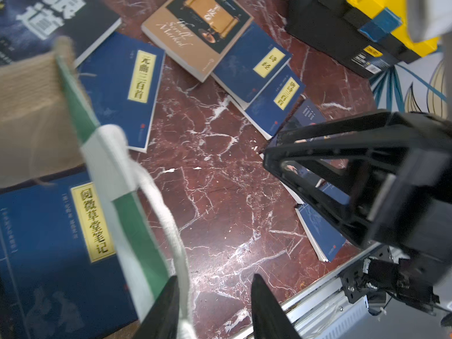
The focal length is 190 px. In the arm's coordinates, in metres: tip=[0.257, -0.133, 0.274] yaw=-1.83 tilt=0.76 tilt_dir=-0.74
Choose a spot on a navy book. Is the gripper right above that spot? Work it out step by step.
Navy book: pixel (58, 239)
Going straight down, the gripper lands at: (154, 232)
Gap right in the image ~ -0.119 m
Gap up in the image ~ 0.000 m
Image right, in the arm's axes = (cos(yaw), sin(yaw)) = (cos(-1.83), sin(-1.83)) = (-0.256, -0.967)
Image up, in the arm's axes = (-sin(yaw), cos(yaw)) = (0.967, -0.256)
Move = gap right * image right + gap up * image up = -0.119 * (-0.256, -0.967) + 0.000 * (0.967, -0.256) = (0.030, 0.115) m
Target = tip + move = (0.257, -0.133) + (0.030, 0.115) = (0.287, -0.018) m
Length of the move = sqrt(0.030**2 + 0.115**2) = 0.119 m
Lined up (within 0.02 m)? 0.119 >= 0.02, so no
